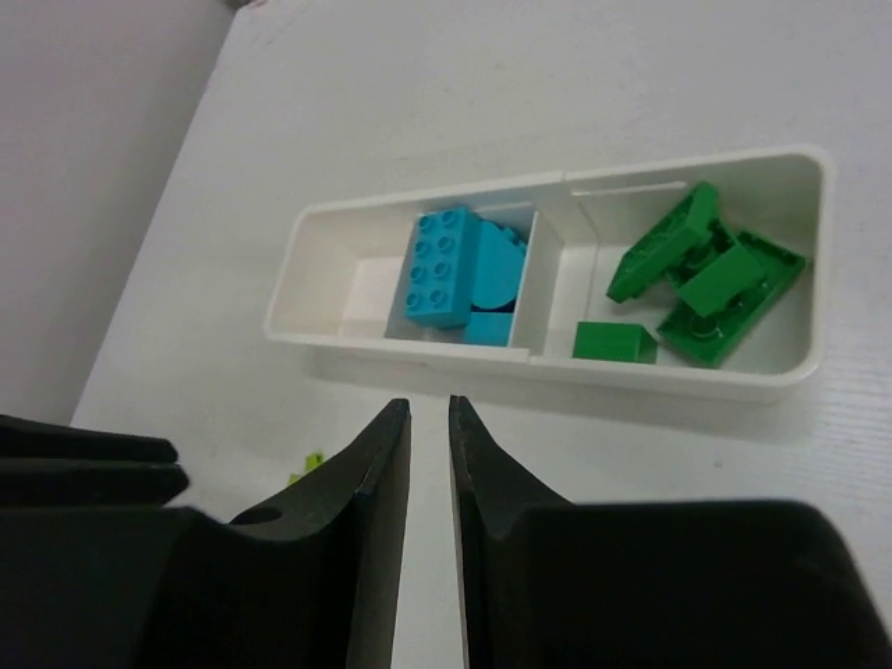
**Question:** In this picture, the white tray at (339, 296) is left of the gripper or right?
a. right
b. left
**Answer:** b.

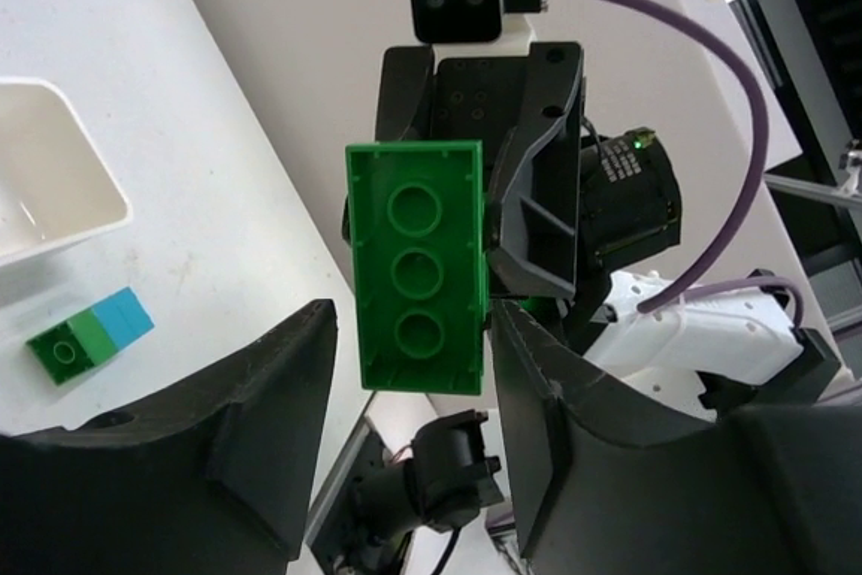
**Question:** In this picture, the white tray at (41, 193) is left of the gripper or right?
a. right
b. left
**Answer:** b.

